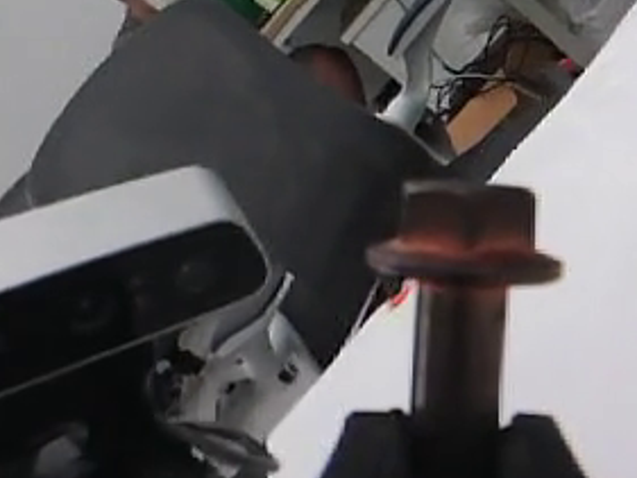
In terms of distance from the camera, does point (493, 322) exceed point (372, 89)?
No

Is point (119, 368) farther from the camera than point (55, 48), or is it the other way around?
Point (55, 48)

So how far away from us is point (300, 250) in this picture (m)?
Approx. 1.55 meters

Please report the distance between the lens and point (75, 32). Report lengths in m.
Approx. 3.22 meters

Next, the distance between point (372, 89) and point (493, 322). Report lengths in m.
Approx. 2.10 meters

